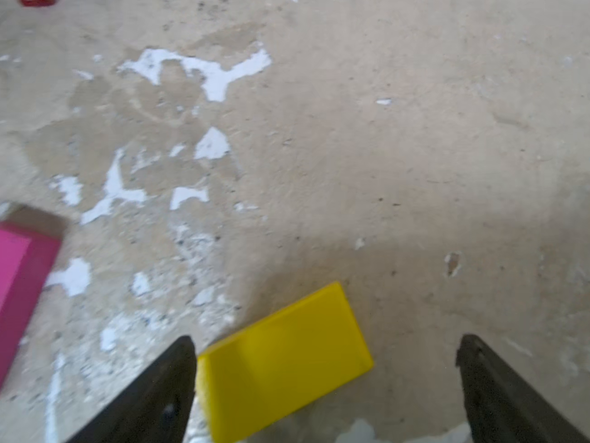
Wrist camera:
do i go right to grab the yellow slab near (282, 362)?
No
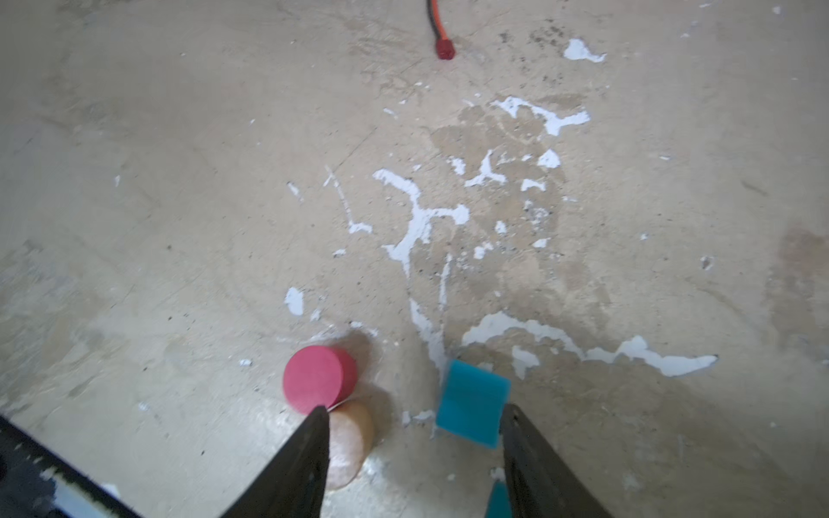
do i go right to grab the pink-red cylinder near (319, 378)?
No
